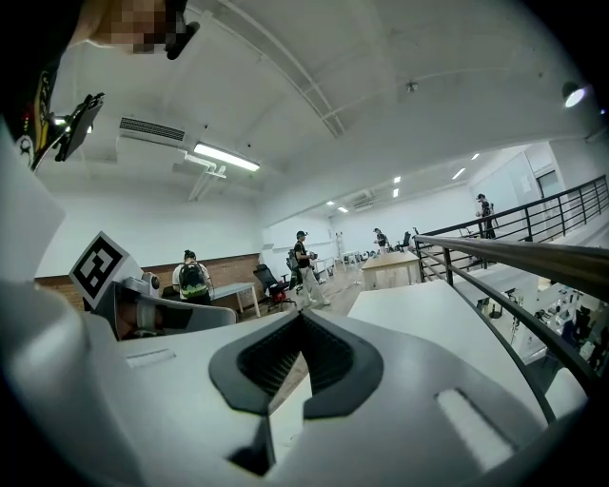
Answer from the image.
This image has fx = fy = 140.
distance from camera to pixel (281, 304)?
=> Its depth is about 3161 millimetres.
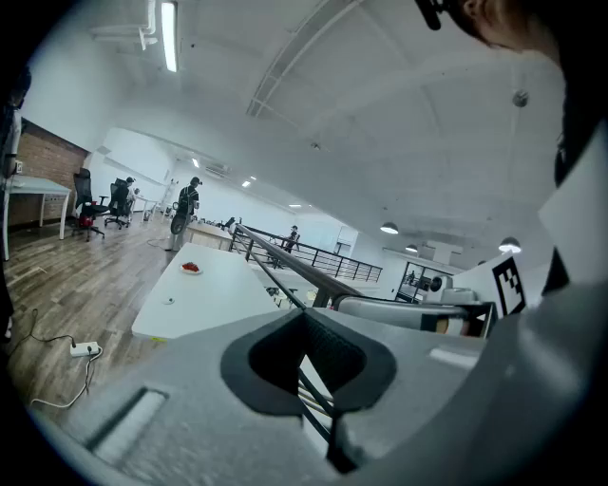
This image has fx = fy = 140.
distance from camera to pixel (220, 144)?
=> Its depth is about 2419 millimetres.
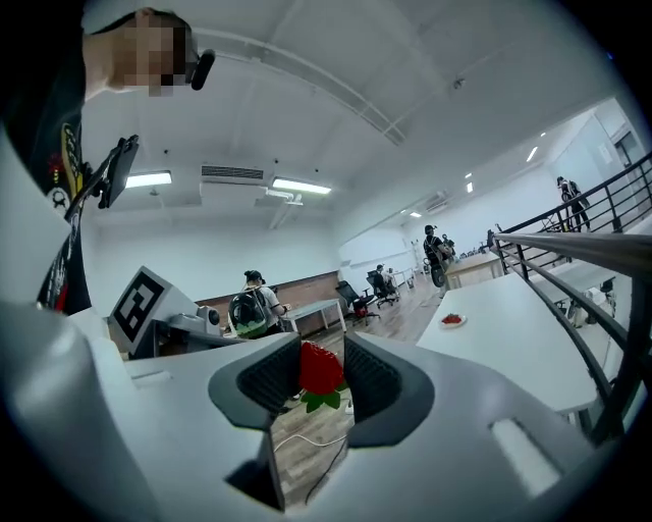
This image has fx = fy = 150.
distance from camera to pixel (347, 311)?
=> Its depth is about 4273 millimetres.
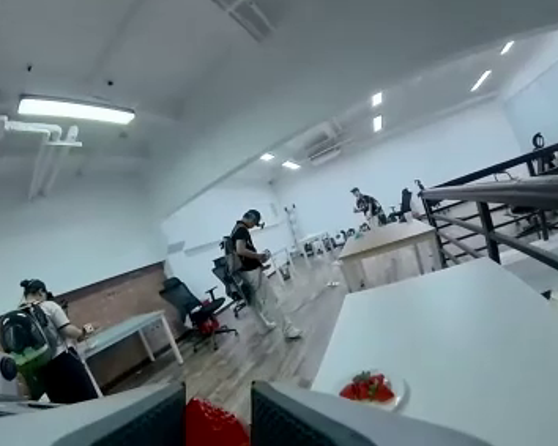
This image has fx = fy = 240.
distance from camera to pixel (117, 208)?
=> Its depth is about 3172 millimetres.
